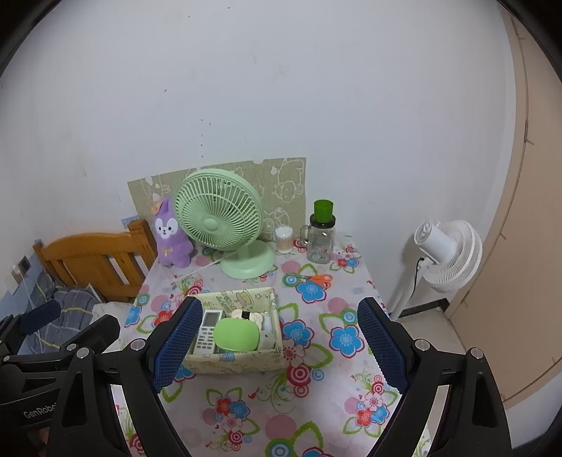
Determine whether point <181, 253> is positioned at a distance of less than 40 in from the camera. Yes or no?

yes

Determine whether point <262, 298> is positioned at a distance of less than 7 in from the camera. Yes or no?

no

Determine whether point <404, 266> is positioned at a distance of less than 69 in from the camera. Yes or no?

yes

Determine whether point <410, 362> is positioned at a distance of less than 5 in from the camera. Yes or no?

yes

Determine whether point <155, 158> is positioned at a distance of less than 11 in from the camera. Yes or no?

no

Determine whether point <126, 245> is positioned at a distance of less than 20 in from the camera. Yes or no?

no

